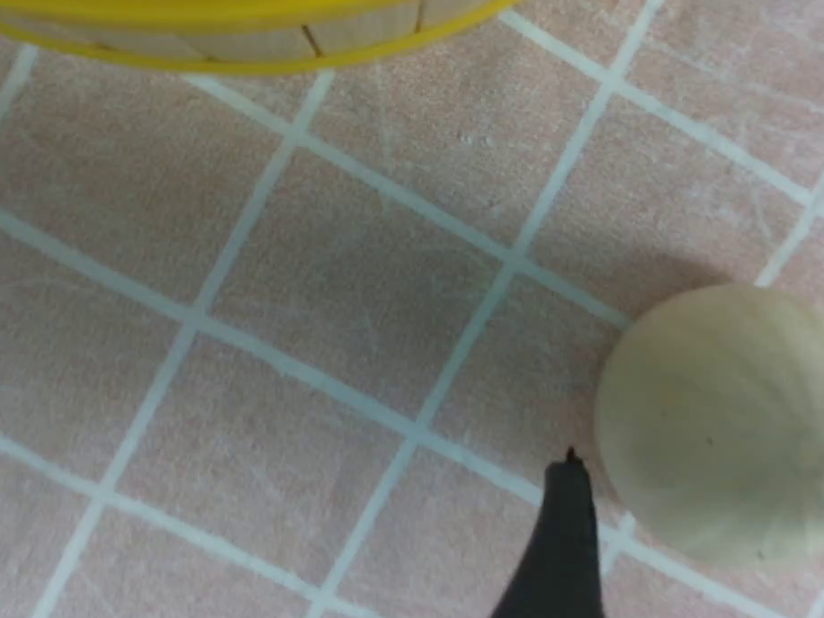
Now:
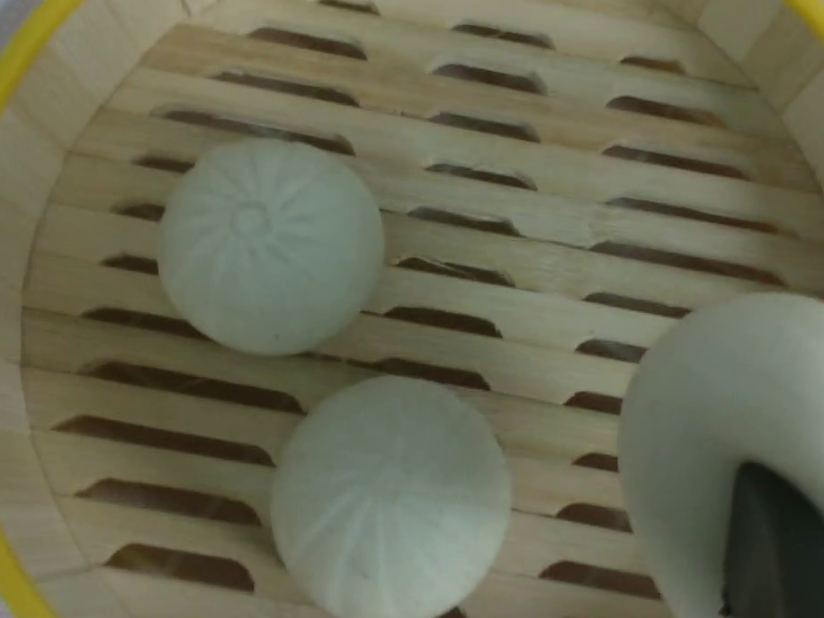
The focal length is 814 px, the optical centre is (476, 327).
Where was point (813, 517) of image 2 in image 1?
on the gripper
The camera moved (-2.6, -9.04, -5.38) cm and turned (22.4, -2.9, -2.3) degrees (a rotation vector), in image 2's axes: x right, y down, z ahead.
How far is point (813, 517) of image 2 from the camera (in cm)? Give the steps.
Match in image 1: it moves with the camera, so can't triangulate
Depth by eye ≈ 9.3 cm
